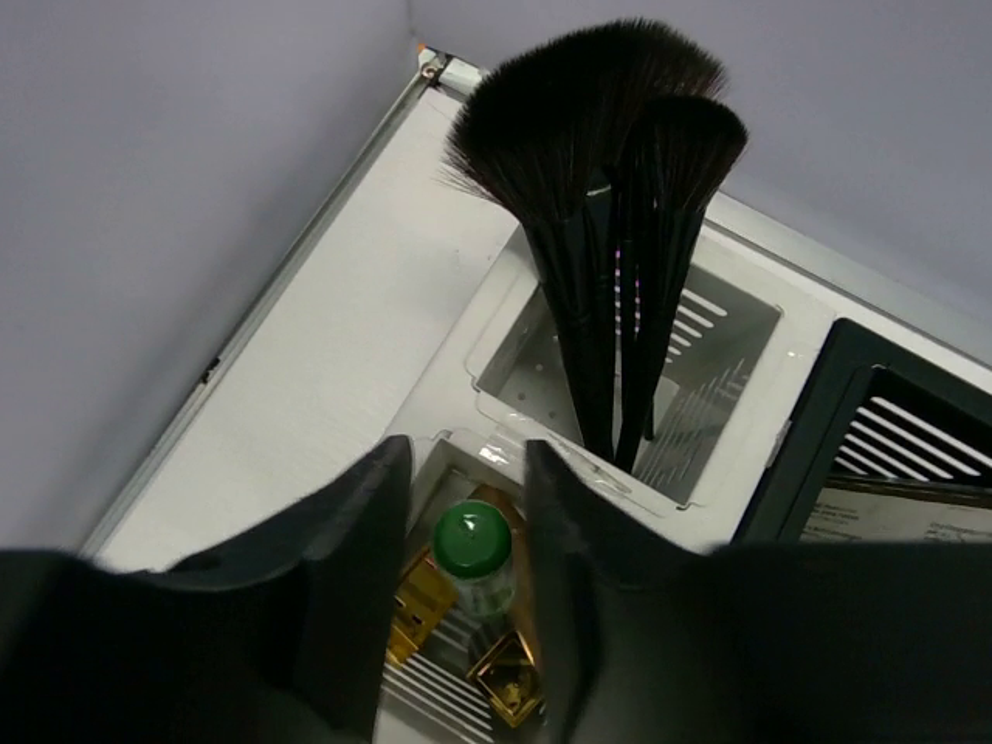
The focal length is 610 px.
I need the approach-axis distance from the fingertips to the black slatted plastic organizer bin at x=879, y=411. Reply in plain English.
About 1.7 inches.
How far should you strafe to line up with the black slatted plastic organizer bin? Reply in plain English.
Maybe 5.6 inches right.
